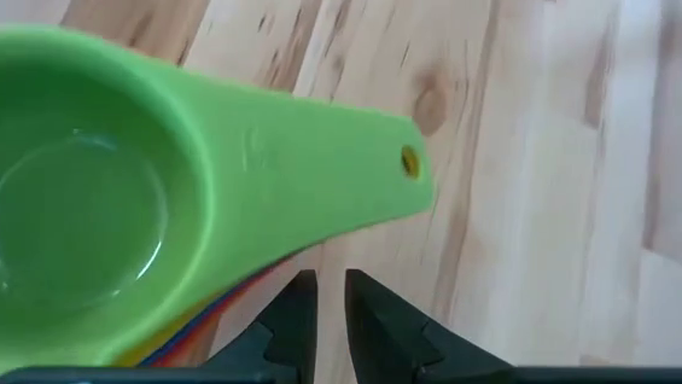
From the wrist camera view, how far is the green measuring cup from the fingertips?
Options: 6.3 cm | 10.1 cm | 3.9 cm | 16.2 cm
6.3 cm
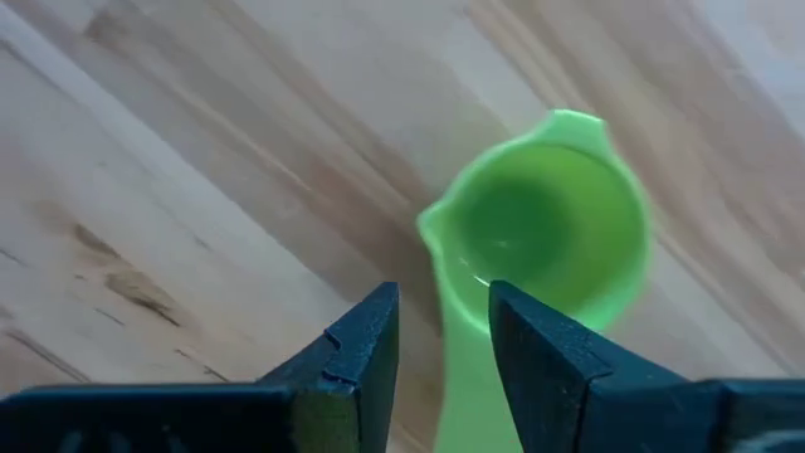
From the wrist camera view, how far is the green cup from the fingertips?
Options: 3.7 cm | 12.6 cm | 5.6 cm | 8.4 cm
5.6 cm
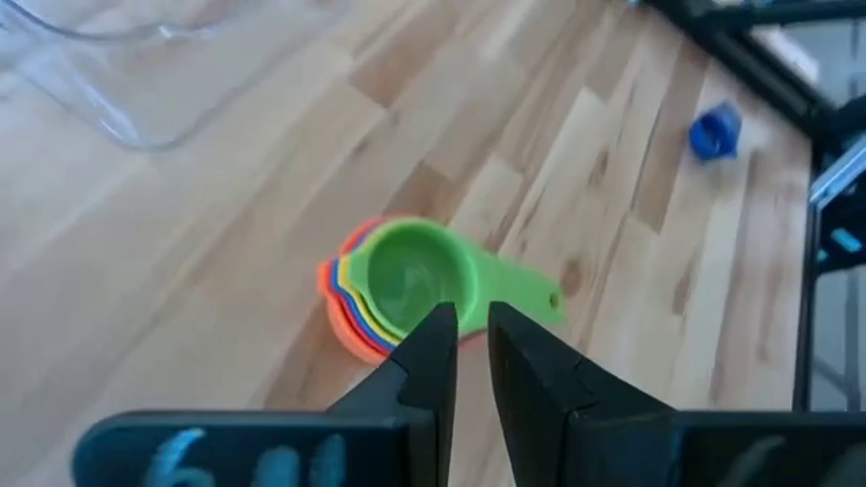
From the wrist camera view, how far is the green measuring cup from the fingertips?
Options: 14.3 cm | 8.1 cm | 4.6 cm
14.3 cm
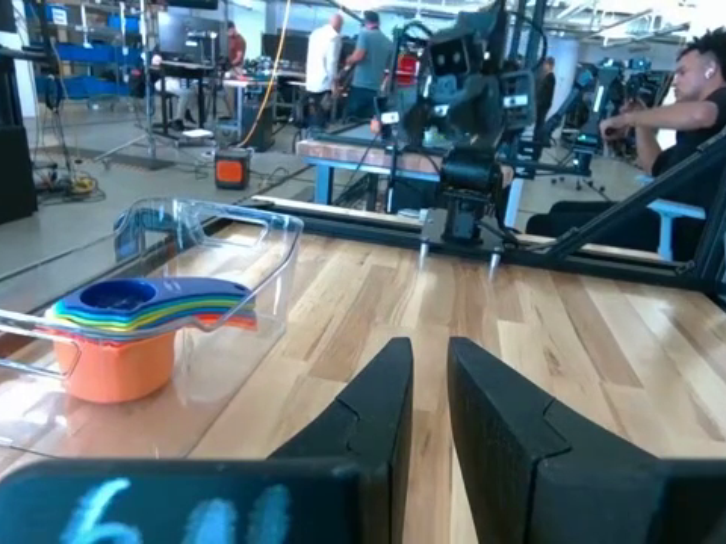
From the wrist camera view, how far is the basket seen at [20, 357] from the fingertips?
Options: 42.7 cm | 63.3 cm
42.7 cm
